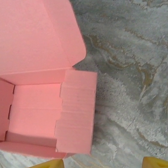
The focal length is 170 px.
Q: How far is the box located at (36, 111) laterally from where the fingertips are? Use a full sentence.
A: Measured left/right from the fingertips, the box located at (36, 111) sits 10.5 cm to the left.
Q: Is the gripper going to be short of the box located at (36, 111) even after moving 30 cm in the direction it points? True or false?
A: False
